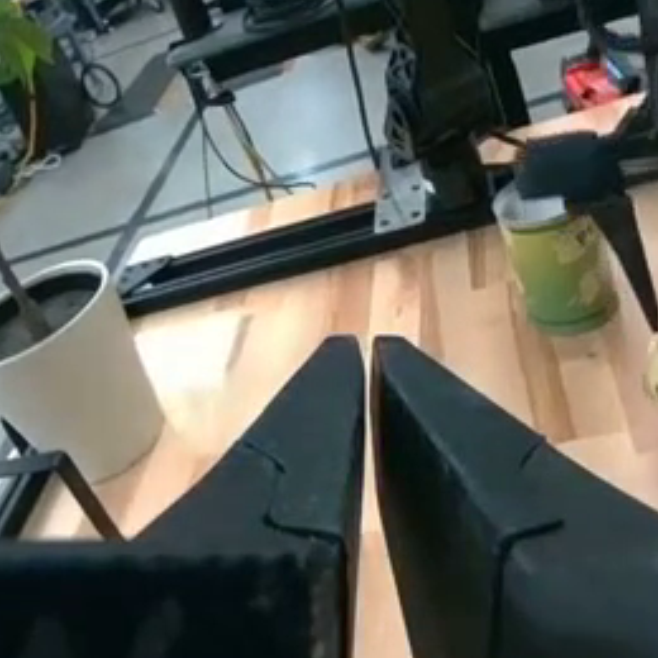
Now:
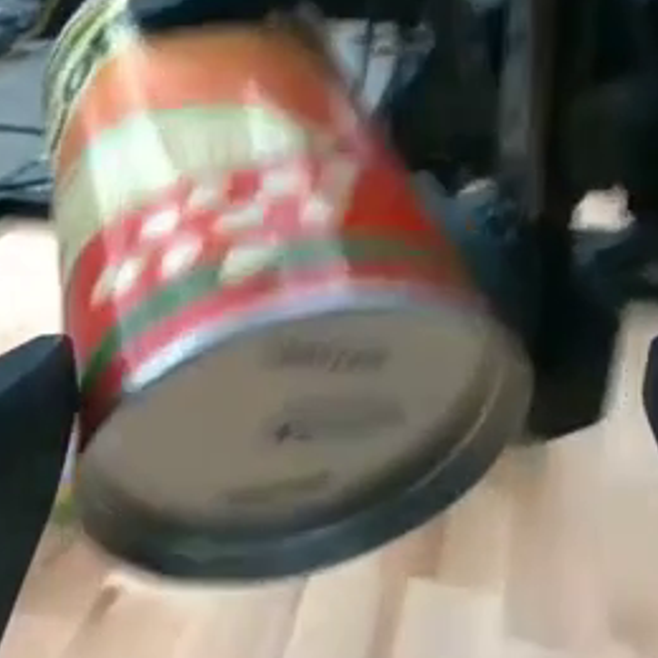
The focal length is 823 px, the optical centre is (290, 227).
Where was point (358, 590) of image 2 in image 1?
hidden
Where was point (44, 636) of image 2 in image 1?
hidden
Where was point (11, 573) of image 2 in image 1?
on the gripper
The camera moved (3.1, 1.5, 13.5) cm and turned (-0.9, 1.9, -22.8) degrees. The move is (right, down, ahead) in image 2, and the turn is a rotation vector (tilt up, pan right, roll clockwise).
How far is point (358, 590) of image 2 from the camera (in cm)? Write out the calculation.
Match in image 1: hidden, so can't triangulate
Depth by eye ~ 37.3 cm
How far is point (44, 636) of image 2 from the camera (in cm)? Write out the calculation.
Match in image 1: hidden, so can't triangulate
Depth by eye ~ 35.1 cm
